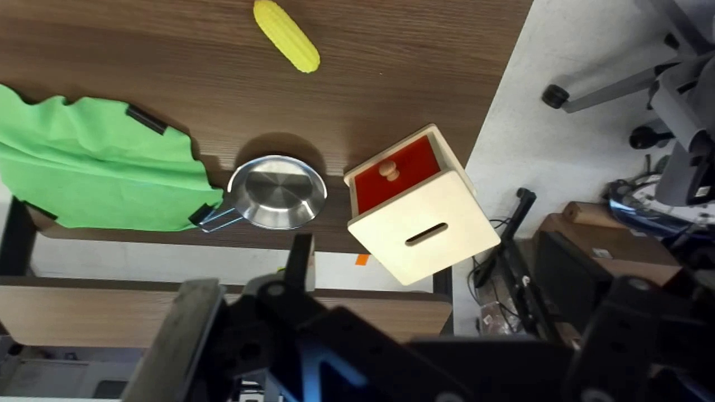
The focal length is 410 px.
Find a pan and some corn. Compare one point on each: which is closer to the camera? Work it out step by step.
Pan: pixel (279, 193), depth: about 60.3 cm
Corn: pixel (286, 37), depth: about 42.0 cm
Comparison: 42.0 < 60.3
Closer to the camera: corn
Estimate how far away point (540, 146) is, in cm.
137.8
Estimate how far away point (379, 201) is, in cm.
48.3
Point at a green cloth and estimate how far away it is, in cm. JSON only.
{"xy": [106, 167], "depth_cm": 55.4}
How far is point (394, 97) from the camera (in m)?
0.514
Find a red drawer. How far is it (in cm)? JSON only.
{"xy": [405, 176], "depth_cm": 48.9}
